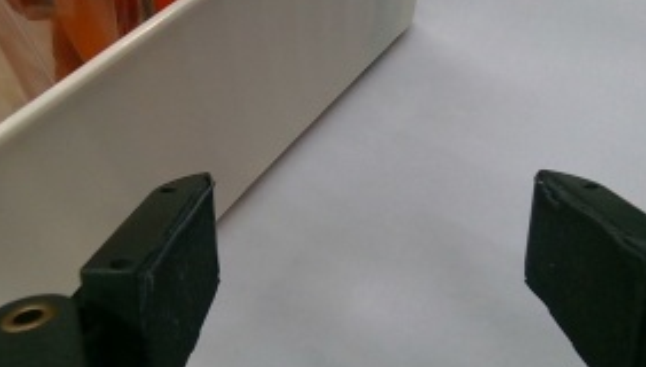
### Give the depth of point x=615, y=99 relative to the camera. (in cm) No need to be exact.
Approx. 21 cm

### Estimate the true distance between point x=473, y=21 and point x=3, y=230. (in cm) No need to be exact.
Approx. 22 cm

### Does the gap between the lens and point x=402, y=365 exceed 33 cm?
No

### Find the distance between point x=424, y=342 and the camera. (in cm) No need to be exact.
Approx. 16 cm

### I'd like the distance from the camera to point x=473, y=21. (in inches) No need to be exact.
Approx. 10 in

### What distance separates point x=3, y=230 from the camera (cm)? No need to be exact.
Approx. 10 cm

